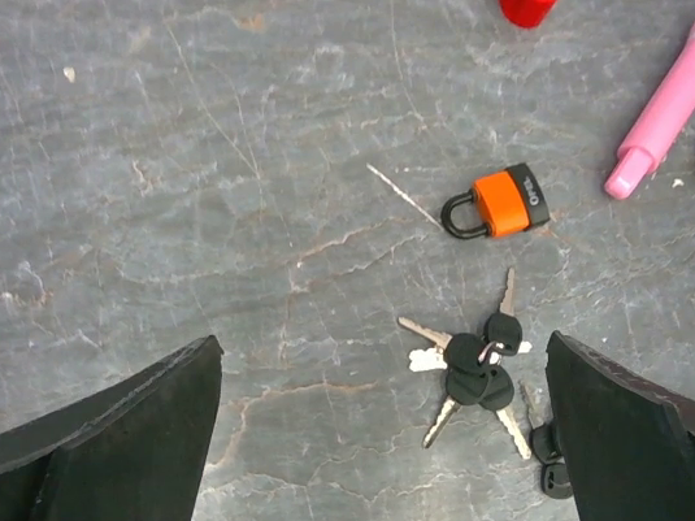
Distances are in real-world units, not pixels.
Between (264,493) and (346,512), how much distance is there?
0.049 m

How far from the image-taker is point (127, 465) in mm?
97

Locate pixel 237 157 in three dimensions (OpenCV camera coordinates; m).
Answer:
(-0.072, -0.067, 0.381)

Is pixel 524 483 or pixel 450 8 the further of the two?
pixel 450 8

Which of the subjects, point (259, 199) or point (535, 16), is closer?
point (259, 199)

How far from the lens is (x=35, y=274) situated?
33.9 cm

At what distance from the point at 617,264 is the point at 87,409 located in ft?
1.285

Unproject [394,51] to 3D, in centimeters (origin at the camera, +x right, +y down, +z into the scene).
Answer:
(3.6, -15.7, 42.6)

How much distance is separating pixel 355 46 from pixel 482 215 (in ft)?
0.518

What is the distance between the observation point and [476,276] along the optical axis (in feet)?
1.254

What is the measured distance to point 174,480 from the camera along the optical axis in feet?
0.385

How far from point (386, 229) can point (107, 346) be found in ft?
0.609

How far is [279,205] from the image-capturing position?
375mm

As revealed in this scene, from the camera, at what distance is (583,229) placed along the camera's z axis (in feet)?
1.336

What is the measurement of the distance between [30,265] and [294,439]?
18.4 cm

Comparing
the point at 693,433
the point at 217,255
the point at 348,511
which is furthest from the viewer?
the point at 217,255

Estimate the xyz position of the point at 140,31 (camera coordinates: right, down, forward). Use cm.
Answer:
(-13.9, -15.5, 39.7)

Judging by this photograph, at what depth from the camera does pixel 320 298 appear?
14.21 inches

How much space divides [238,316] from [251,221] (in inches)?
2.46

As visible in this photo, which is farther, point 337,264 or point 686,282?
point 686,282

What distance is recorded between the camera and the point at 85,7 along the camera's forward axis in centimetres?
39.6

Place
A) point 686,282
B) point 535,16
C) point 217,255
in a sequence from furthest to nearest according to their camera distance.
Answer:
point 535,16 > point 686,282 > point 217,255

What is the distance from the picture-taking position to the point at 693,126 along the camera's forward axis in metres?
0.455
